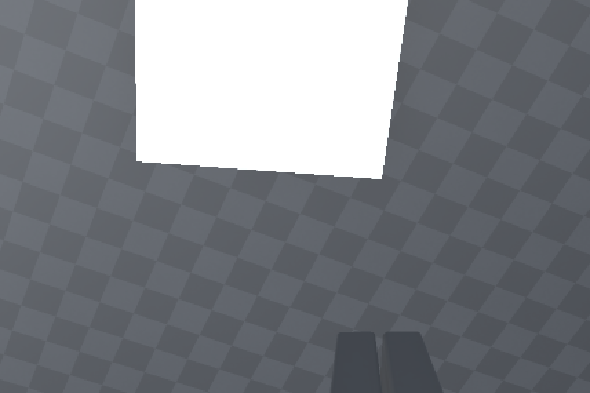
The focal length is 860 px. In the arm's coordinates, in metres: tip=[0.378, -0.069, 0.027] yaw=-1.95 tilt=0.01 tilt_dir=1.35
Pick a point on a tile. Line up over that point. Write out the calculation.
Tile: at (268, 42)
Going straight down, the gripper lands at: (342, 38)
Offset right in the picture ≈ -0.017 m
Offset up in the picture ≈ -0.001 m
Picture right, in the arm's axes = (cos(yaw), sin(yaw)) = (cos(-1.95), sin(-1.95)) = (-0.370, -0.929)
Picture up, in the arm's axes = (-sin(yaw), cos(yaw)) = (0.929, -0.370)
Move = offset right × picture right + offset up × picture up = -0.017 × (-0.370, -0.929) + (-0.001) × (0.929, -0.370) = (0.005, 0.016) m
Target = tip + move = (0.378, -0.069) + (0.005, 0.016) = (0.383, -0.053) m
Distance to move = √(0.005² + 0.016²) = 0.017 m
Lined up already (within 0.02 m)? 0.017 < 0.02, so yes
